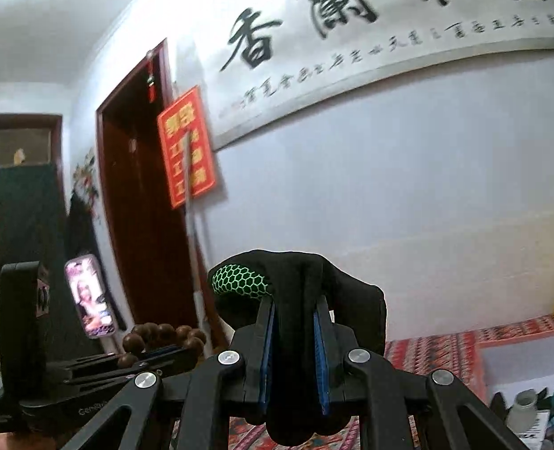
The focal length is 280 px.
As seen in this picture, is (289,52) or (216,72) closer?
(289,52)

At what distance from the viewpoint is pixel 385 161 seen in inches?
31.87

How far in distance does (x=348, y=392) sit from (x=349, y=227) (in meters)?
0.856

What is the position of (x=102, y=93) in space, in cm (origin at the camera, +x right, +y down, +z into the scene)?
(-142.4, -106.7, 169.7)

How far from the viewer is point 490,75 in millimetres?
585

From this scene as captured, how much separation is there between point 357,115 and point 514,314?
86.3 centimetres

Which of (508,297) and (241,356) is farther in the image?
(508,297)

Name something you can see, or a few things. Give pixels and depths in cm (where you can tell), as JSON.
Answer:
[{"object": "calligraphy scroll", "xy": [389, 8], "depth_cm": 70.8}, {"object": "box", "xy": [523, 347]}, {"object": "phone", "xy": [90, 296]}, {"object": "dark doorway", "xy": [139, 209], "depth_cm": 181.4}, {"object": "beads", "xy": [166, 332]}]

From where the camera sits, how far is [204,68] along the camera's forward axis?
1127 mm

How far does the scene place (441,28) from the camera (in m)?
0.635

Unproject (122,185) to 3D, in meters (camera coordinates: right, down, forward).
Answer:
(-1.128, -0.295, 1.763)

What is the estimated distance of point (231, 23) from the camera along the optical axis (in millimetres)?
1026

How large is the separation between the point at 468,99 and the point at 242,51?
0.913 m

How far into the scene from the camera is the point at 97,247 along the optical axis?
183.5 cm

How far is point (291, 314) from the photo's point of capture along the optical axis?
0.107 m

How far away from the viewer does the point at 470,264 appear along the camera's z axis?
0.692 meters

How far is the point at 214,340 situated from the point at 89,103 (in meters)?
2.219

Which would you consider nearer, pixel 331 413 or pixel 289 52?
pixel 331 413
